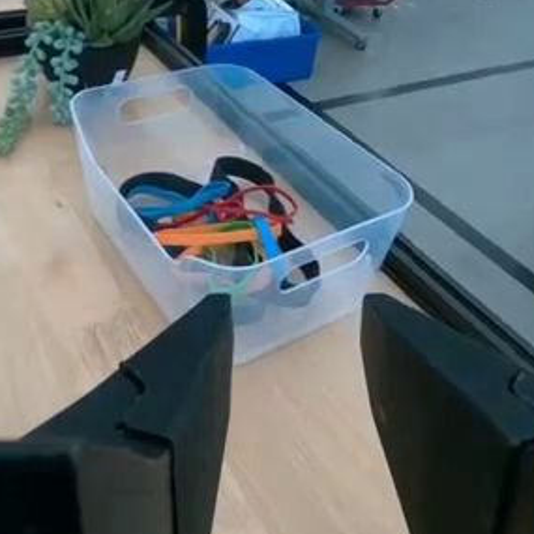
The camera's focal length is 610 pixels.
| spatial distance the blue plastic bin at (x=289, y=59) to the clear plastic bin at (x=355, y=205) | 2154 mm |
